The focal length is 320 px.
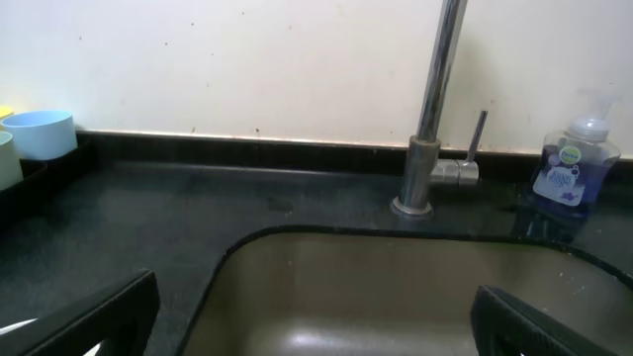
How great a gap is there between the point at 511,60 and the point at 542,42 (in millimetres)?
41

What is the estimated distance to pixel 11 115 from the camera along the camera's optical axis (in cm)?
44.3

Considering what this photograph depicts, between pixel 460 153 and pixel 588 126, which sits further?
pixel 460 153

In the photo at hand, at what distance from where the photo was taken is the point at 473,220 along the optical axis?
15.20 inches

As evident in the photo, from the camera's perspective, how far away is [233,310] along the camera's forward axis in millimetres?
320

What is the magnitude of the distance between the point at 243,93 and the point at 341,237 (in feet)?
0.831

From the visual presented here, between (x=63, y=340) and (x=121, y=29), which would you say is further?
(x=121, y=29)

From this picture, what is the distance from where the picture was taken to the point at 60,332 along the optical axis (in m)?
0.061

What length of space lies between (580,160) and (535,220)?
8.8cm

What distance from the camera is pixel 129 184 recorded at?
0.437m

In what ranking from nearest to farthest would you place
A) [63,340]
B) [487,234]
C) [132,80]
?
[63,340] → [487,234] → [132,80]

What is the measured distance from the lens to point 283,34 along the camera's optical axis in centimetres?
42.4

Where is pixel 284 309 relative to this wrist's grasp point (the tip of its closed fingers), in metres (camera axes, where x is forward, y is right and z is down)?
(0.253, -0.036, 0.109)

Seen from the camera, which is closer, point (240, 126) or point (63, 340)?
point (63, 340)

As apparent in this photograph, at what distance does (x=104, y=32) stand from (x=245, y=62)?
192mm

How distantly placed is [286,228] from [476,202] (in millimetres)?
252

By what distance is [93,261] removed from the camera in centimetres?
31.3

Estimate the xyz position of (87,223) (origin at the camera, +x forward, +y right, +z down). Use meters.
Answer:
(0.362, -0.259, 0.047)

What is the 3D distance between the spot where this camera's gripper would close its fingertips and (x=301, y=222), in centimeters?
27.1

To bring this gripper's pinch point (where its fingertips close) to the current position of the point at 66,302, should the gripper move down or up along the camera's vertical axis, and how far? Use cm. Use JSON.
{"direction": "down", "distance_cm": 7.3}

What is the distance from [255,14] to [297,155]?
0.639 feet

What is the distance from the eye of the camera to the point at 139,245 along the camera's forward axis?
0.332 m

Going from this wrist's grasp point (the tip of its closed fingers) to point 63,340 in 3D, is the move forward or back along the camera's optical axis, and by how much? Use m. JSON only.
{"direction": "back", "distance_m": 0.036}

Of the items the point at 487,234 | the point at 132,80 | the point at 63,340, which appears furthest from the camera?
the point at 132,80

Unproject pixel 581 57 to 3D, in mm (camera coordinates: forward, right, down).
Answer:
(424, 350, -165)

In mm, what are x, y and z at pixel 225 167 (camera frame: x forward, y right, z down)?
(481, -137, -22)

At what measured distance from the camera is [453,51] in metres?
0.334
